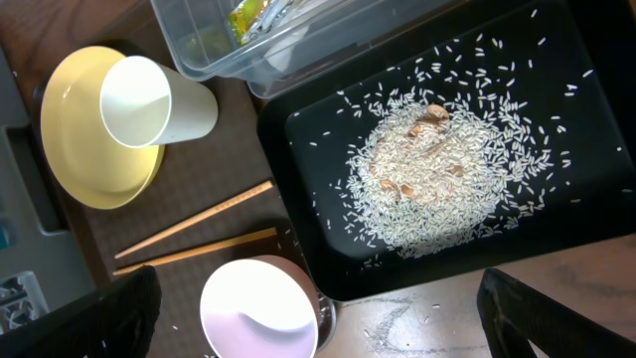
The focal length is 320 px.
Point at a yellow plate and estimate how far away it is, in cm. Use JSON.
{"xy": [104, 172], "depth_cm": 39.2}
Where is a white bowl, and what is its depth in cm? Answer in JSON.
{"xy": [259, 296], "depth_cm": 33.9}
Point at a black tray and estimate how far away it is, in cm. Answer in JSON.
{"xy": [588, 31], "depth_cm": 23.3}
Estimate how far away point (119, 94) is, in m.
0.283
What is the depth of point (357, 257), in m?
0.309
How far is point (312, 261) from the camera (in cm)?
29.7
